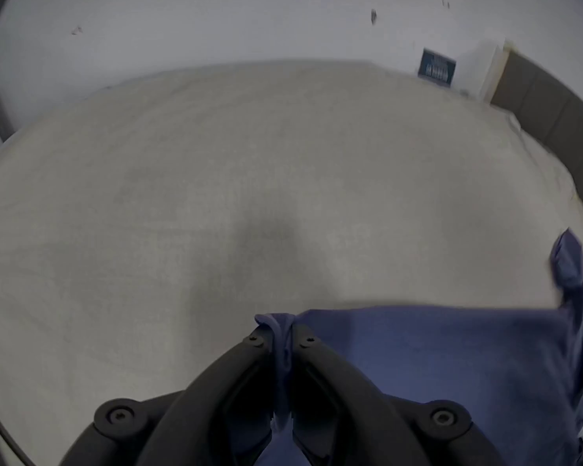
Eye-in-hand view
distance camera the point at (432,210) 0.202 meters
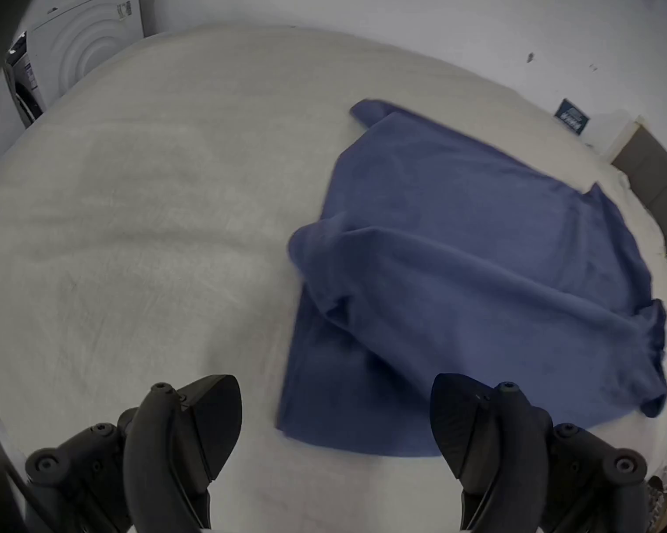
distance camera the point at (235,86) 0.259 meters
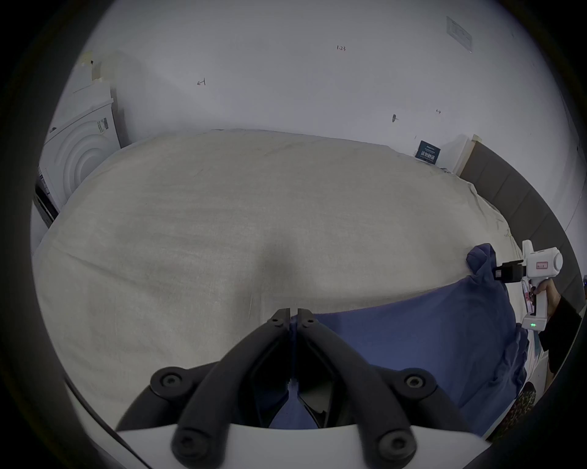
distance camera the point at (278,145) 0.537 meters
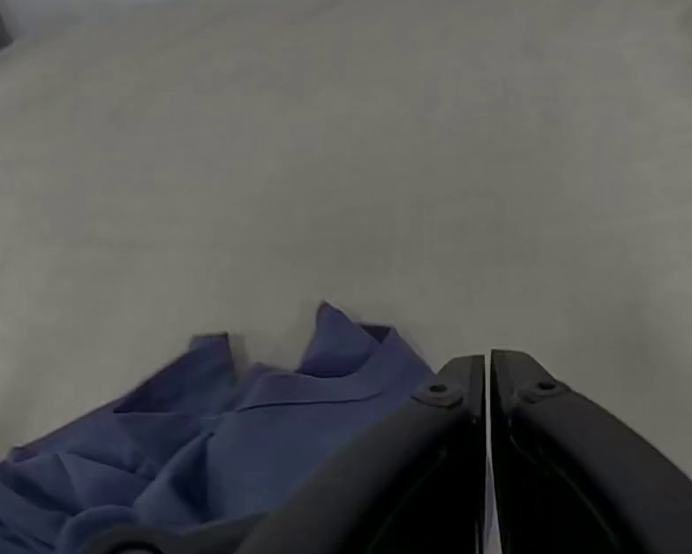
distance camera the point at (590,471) 0.067 meters
